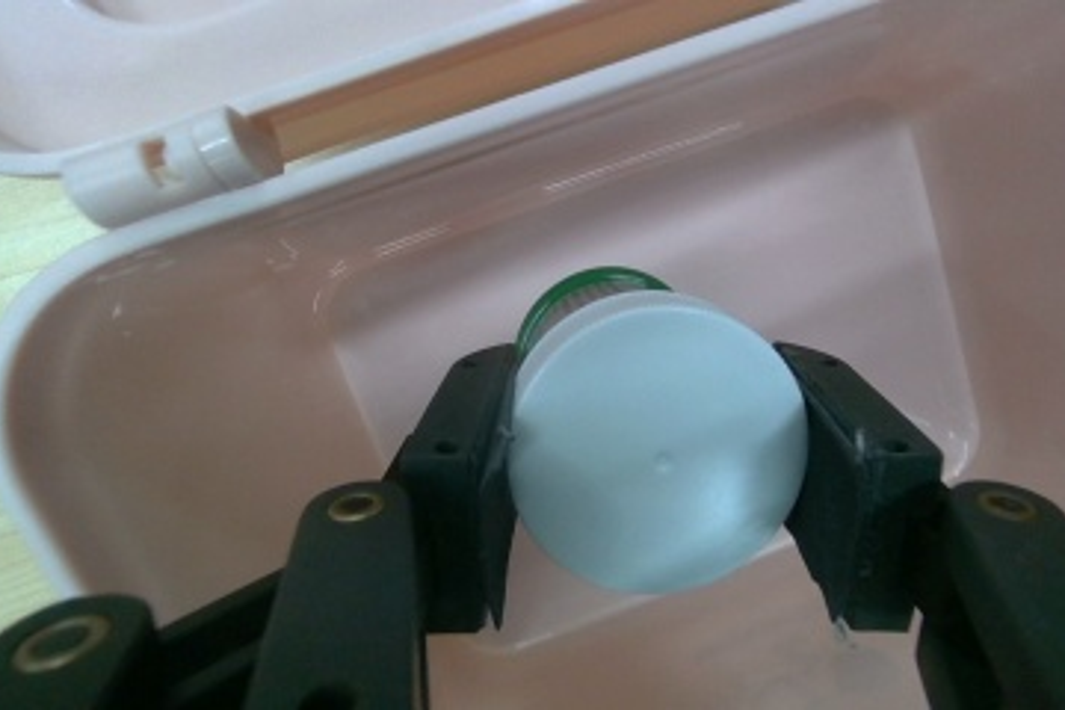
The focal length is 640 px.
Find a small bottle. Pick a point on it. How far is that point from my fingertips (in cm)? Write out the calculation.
Where the fingertips would meet: at (637, 398), depth ≈ 11.4 cm
Small bottle: at (652, 436), depth ≈ 8.6 cm
Forward = object depth − fingertip depth = 8.6 − 11.4 = -2.8 cm
Right of the fingertips ≈ 0.0 cm
Down from the fingertips ≈ 0.3 cm
Straight-line distance = √(forward² + right² + down²) = √((-2.8)² + 0.0² + 0.3²) = 2.8 cm
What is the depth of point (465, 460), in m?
0.073
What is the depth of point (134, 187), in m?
0.073
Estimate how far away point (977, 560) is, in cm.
6.1
